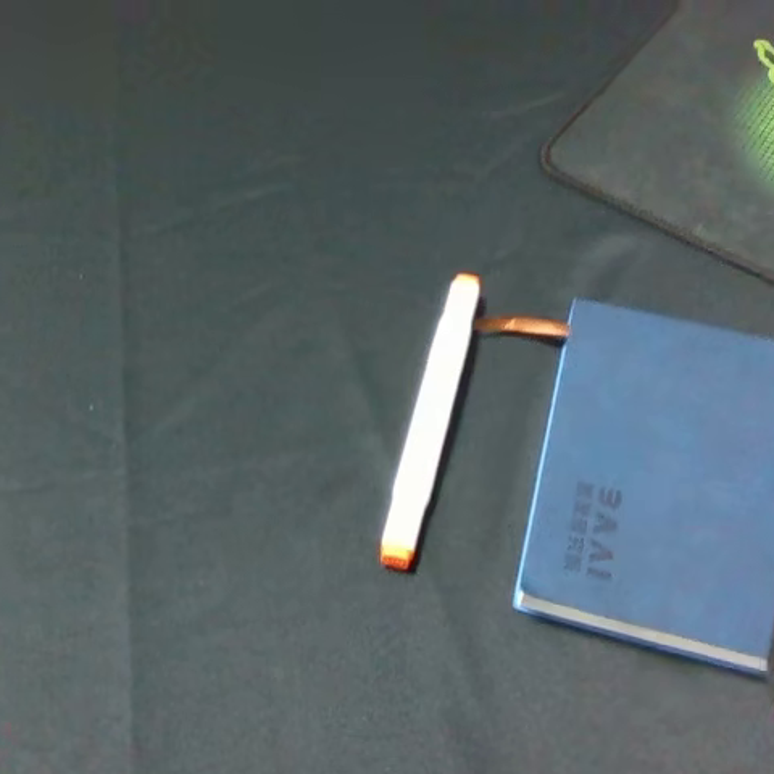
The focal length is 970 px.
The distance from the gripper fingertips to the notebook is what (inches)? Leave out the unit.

12.5

